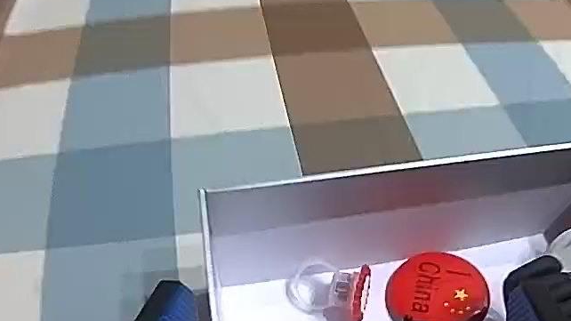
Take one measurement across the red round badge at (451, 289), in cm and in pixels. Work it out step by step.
Actual size: about 4.2 cm
Edge pixels: (387, 284), (488, 292)
Apparent size = sqrt((488 - 387)^2 + (292 - 284)^2) = 101 px
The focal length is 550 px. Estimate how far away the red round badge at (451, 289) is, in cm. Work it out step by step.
Depth = focal length * actual size / apparent size = 550 * 4.2 / 101 = 22.9 cm
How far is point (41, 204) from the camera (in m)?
0.235
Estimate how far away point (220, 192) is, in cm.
17.4
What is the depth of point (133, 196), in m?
0.246
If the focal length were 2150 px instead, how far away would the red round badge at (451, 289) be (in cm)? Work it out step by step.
Depth = focal length * actual size / apparent size = 2150 * 4.2 / 101 = 89.4 cm
